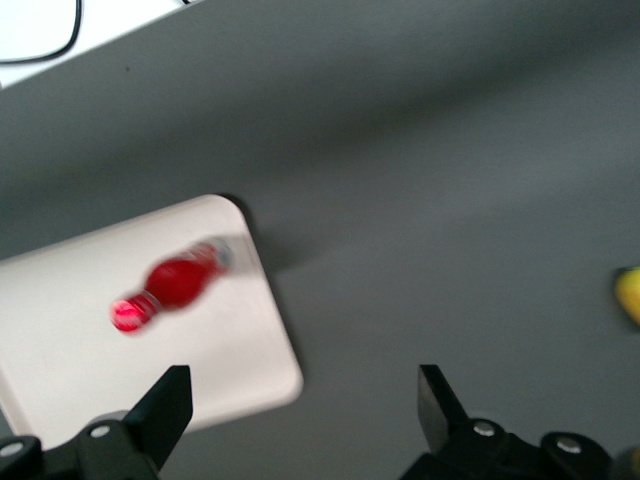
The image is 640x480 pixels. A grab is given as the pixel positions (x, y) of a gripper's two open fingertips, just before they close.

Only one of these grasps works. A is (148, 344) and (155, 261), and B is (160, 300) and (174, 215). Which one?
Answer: A

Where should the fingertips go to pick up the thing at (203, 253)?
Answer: [[118, 268], [193, 319]]

